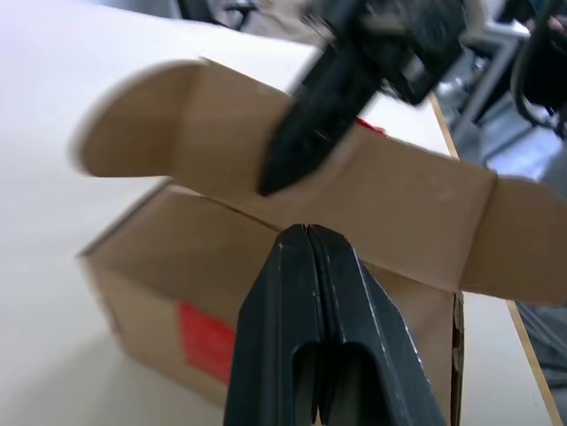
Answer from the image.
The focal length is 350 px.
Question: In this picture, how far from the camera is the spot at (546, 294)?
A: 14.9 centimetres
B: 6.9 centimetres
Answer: A

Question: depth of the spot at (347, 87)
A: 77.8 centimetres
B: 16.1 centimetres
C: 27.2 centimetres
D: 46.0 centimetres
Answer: B

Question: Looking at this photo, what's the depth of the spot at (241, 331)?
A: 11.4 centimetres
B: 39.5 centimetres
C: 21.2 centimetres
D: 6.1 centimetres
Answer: D

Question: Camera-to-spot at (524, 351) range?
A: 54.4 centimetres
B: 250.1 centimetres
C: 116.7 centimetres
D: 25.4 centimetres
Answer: D

